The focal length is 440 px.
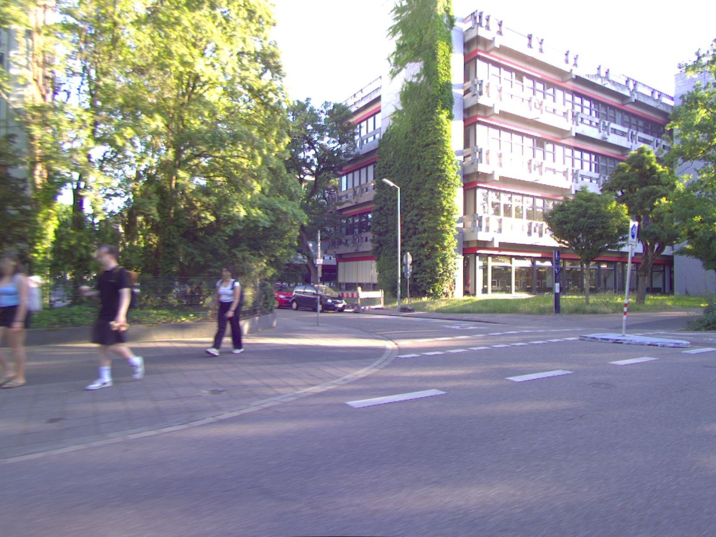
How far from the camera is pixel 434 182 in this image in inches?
1073

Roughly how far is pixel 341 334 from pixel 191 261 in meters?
4.79

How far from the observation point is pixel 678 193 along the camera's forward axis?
61.6 feet

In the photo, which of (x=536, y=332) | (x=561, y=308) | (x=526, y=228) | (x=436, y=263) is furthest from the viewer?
(x=526, y=228)

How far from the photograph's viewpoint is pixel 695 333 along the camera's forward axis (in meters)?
13.2

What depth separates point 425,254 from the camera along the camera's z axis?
27771 millimetres

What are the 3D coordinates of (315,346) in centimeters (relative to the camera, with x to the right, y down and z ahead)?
(-102, 178, 1051)

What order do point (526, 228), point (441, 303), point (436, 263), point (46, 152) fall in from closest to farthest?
point (46, 152) < point (441, 303) < point (436, 263) < point (526, 228)

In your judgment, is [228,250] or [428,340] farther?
[428,340]

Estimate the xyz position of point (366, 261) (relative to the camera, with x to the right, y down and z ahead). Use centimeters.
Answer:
(74, -63, 3997)

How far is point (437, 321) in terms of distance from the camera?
17645 mm

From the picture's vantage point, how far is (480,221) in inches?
1117

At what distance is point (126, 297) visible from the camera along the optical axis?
5.76m

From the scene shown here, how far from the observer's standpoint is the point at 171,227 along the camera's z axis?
12.3 metres

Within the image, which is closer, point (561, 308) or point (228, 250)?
point (228, 250)

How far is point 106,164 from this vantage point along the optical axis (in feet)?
42.8

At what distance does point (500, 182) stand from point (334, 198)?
17.4 metres

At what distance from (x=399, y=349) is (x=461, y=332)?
3.86m

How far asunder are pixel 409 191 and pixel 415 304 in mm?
7501

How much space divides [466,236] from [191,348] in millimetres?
22292

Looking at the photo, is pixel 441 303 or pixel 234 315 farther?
pixel 441 303

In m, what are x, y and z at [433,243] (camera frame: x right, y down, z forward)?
(4.65, -1.49, 27.28)

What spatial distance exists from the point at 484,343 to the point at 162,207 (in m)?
9.49
